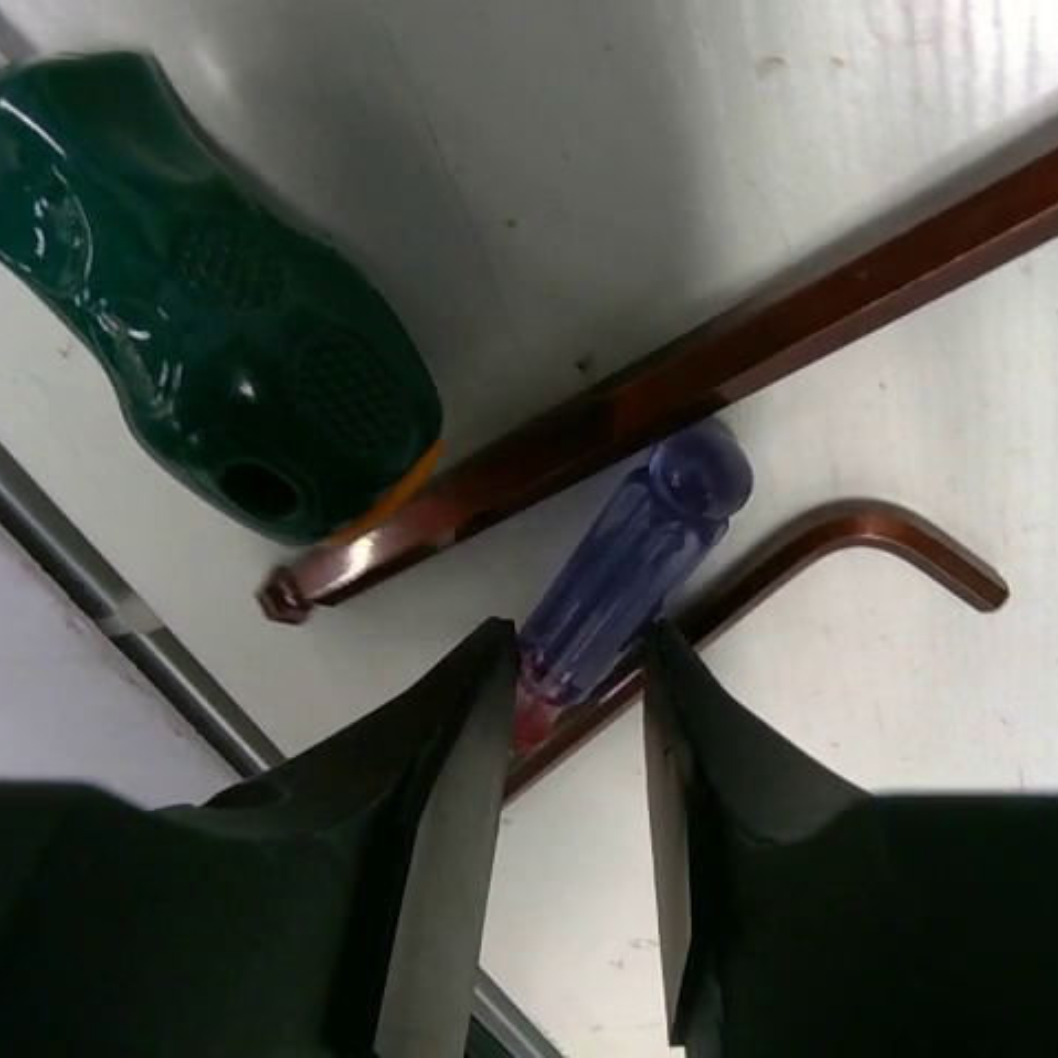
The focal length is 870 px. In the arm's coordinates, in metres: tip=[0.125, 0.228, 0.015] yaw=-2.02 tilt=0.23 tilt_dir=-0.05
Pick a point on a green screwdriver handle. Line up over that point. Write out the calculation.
Green screwdriver handle: pixel (195, 286)
Where the gripper would land: (577, 637)
Error right in the image ≈ -0.038 m
Error up in the image ≈ 0.069 m
Image right, in the arm's axes = (cos(yaw), sin(yaw)) = (cos(-2.02), sin(-2.02)) = (-0.434, -0.901)
Image up, in the arm's axes = (-sin(yaw), cos(yaw)) = (0.901, -0.434)
Move = error right · image right + error up · image up = -0.038 · (-0.434, -0.901) + 0.069 · (0.901, -0.434) = (0.079, 0.004) m
Goal = tip + move = (0.125, 0.228) + (0.079, 0.004) = (0.204, 0.232) m
Length of the move = √(0.079² + 0.004²) = 0.079 m
Lined up already (within 0.02 m)? 0.079 ≥ 0.02, so no
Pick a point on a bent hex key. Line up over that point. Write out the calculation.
Bent hex key: pixel (880, 540)
Where the gripper would land: (577, 637)
Error right in the image ≈ 0.048 m
Error up in the image ≈ 0.023 m
Image right, in the arm's axes = (cos(yaw), sin(yaw)) = (cos(-2.02), sin(-2.02)) = (-0.434, -0.901)
Image up, in the arm's axes = (-sin(yaw), cos(yaw)) = (0.901, -0.434)
Move = error right · image right + error up · image up = 0.048 · (-0.434, -0.901) + 0.023 · (0.901, -0.434) = (0.000, -0.053) m
Goal = tip + move = (0.125, 0.228) + (0.000, -0.053) = (0.125, 0.175) m
Length of the move = √(0.000² + (-0.053)²) = 0.053 m
Lined up already (within 0.02 m)? 0.053 ≥ 0.02, so no
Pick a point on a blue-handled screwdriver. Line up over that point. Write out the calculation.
Blue-handled screwdriver: pixel (648, 551)
Where the gripper would land: (577, 637)
Error right in the image ≈ 0.012 m
Error up in the image ≈ 0.024 m
Image right, in the arm's axes = (cos(yaw), sin(yaw)) = (cos(-2.02), sin(-2.02)) = (-0.434, -0.901)
Image up, in the arm's axes = (-sin(yaw), cos(yaw)) = (0.901, -0.434)
Move = error right · image right + error up · image up = 0.012 · (-0.434, -0.901) + 0.024 · (0.901, -0.434) = (0.016, -0.021) m
Goal = tip + move = (0.125, 0.228) + (0.016, -0.021) = (0.141, 0.207) m
Length of the move = √(0.016² + (-0.021)²) = 0.026 m
Lined up already (within 0.02 m)? 0.026 ≥ 0.02, so no
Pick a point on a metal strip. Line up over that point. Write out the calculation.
Metal strip: pixel (40, 551)
Where the gripper would land: (577, 637)
Error right in the image ≈ -0.101 m
Error up in the image ≈ 0.006 m
Image right, in the arm's axes = (cos(yaw), sin(yaw)) = (cos(-2.02), sin(-2.02)) = (-0.434, -0.901)
Image up, in the arm's axes = (-sin(yaw), cos(yaw)) = (0.901, -0.434)
Move = error right · image right + error up · image up = -0.101 · (-0.434, -0.901) + 0.006 · (0.901, -0.434) = (0.049, 0.088) m
Goal = tip + move = (0.125, 0.228) + (0.049, 0.088) = (0.174, 0.316) m
Length of the move = √(0.049² + 0.088²) = 0.101 m
Lined up already (within 0.02 m)? 0.101 ≥ 0.02, so no
